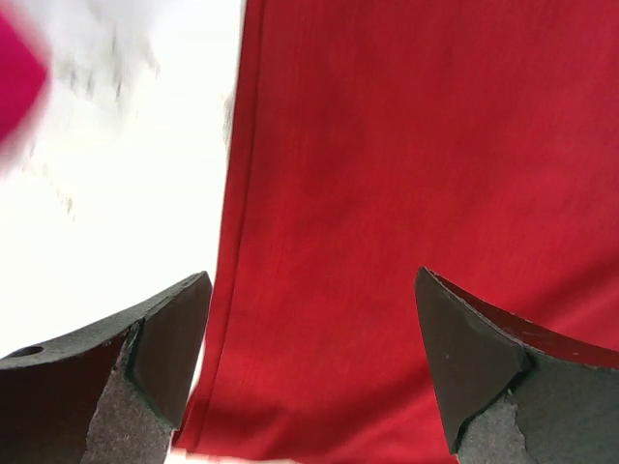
How far are pixel <284, 216> and pixel <227, 175> from each other? (Unit: inches) Just the number.
=> 1.5
Pixel <284, 216> is how far from the camera? (Unit: inches) Just the number.
=> 8.4
Estimate the true distance between pixel <356, 72> and pixel <69, 31>. (Unit: inches) Just the number.
=> 5.5
Measure the straight-line distance from pixel <28, 281> to pixel <37, 186>. (Unit: inches) Just the number.
=> 2.3
Report the depth value at pixel <28, 281>. (Unit: inches) Just the number.
=> 8.4
Give me the range from the camera to pixel <227, 175>. (Unit: inches) Just the number.
=> 8.0
Give me the depth of pixel <356, 72>. (Unit: inches) Just the number.
=> 7.6
